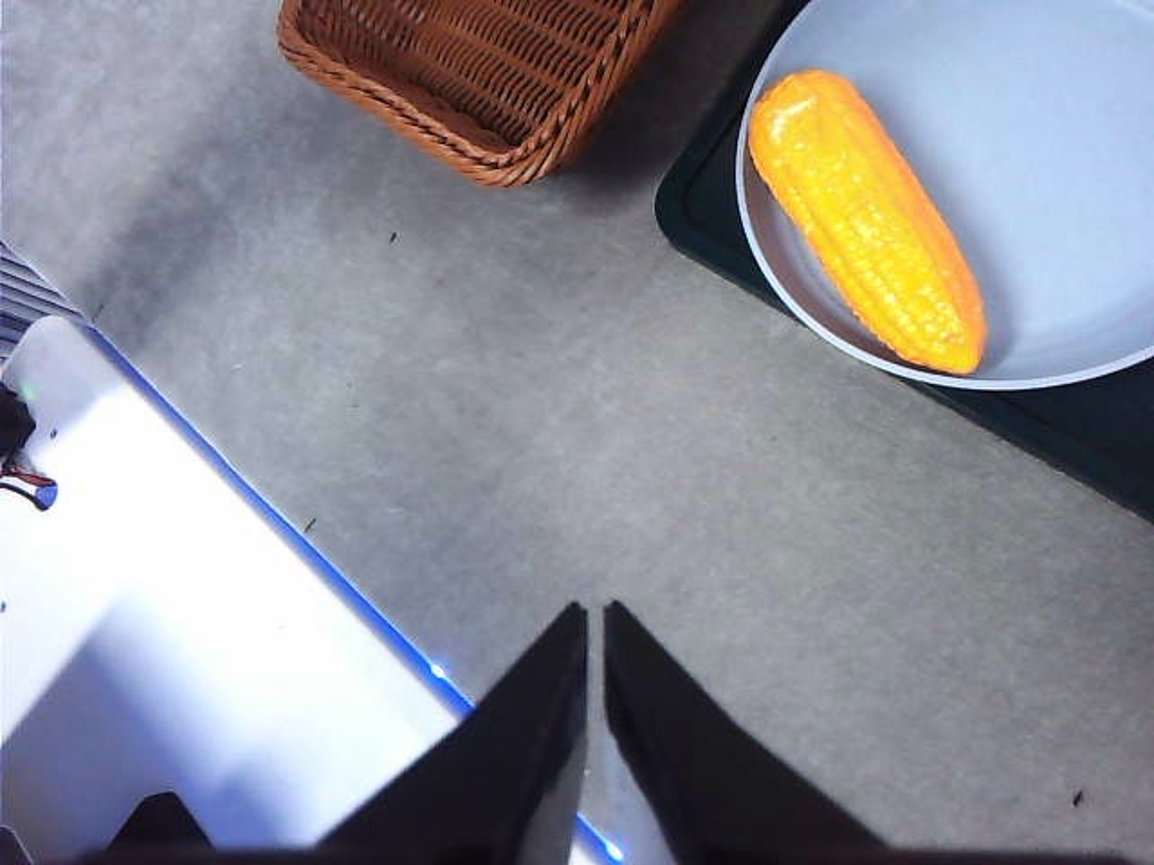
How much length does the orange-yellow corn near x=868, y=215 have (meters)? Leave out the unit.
0.133
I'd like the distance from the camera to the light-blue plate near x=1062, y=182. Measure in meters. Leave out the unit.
0.314
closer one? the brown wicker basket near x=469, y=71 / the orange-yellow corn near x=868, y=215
orange-yellow corn
